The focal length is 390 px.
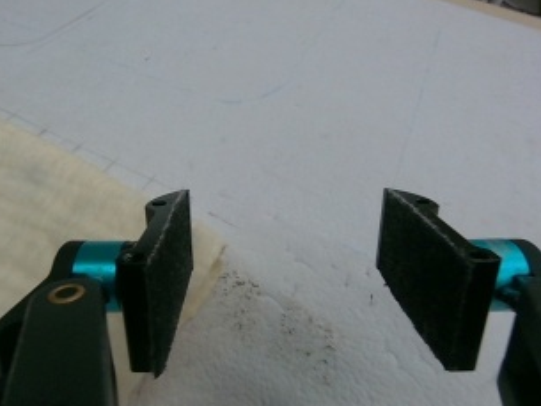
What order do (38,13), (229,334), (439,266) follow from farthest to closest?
(38,13)
(229,334)
(439,266)

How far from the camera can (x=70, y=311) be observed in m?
0.06

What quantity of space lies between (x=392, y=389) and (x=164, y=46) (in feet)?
0.68

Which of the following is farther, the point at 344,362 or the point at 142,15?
the point at 142,15

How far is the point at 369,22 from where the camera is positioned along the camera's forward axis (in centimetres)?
27.3

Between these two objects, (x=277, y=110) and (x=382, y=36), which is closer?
(x=277, y=110)

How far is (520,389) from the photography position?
66 millimetres

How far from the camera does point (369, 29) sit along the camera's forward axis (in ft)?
0.87

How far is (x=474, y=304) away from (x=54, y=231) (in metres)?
0.14

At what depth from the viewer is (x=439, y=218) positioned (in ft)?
0.27

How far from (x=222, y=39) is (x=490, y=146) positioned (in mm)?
163

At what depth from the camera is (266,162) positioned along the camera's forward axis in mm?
179

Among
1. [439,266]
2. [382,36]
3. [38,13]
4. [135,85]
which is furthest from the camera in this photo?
[382,36]

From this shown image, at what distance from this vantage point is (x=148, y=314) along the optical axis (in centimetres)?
6.7

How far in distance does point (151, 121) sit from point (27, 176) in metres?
0.06

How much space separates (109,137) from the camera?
0.571ft

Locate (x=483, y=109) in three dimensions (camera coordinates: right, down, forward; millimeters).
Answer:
(122, -54, 229)

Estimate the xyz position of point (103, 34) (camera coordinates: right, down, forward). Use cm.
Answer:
(-9.8, -9.9, 22.1)

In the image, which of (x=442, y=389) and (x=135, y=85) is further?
(x=135, y=85)

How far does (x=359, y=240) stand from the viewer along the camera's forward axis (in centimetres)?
16.1

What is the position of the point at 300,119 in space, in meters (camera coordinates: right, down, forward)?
(0.015, -0.043, 0.201)

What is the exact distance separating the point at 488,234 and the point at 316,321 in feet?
0.30

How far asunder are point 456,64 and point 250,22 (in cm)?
13.5
